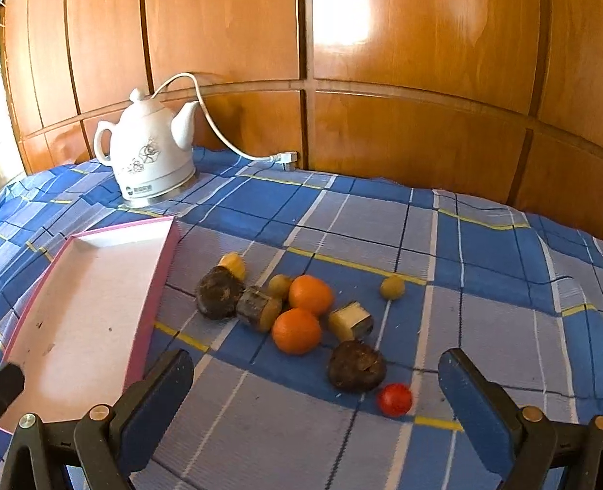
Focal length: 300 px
| estimated depth of the spot at pixel (400, 242) | 360 millimeters |
| distant one of the spot at pixel (466, 468), the spot at pixel (538, 176) | The spot at pixel (538, 176) |
| farther from lens, the spot at pixel (176, 248) or the spot at pixel (147, 52) | The spot at pixel (147, 52) |
| the spot at pixel (529, 150) distance from viewpoint | 372 millimeters |
| camera range to the spot at pixel (408, 170) | 489 millimeters |
